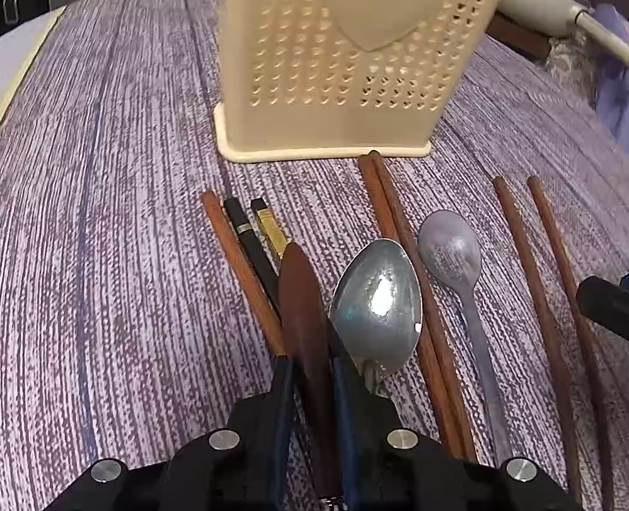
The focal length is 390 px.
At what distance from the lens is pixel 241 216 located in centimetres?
17.2

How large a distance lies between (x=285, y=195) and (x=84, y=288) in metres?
0.107

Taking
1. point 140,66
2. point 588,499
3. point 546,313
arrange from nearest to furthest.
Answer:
point 588,499
point 546,313
point 140,66

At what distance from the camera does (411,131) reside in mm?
217

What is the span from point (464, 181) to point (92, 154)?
225 mm

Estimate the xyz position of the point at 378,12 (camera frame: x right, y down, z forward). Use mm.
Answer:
(28, -108, 146)

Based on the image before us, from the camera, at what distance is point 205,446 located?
7.1 cm

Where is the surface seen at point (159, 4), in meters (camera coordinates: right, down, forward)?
(-0.179, -0.294, 0.354)

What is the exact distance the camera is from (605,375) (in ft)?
0.517

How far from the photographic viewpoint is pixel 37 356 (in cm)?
12.2

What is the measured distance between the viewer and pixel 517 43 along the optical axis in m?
0.591

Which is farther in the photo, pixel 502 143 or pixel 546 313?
pixel 502 143

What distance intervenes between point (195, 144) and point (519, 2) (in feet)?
2.259

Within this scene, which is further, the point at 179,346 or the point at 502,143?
the point at 502,143

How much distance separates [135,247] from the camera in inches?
6.33

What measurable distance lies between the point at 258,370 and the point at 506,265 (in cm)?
14.0

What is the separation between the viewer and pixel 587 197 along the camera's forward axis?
9.81 inches

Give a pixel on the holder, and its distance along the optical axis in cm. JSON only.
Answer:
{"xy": [351, 20], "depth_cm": 14.7}

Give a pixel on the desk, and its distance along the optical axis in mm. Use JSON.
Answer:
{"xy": [91, 223], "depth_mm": 164}

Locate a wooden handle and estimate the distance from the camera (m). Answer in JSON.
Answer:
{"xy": [303, 312], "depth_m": 0.127}
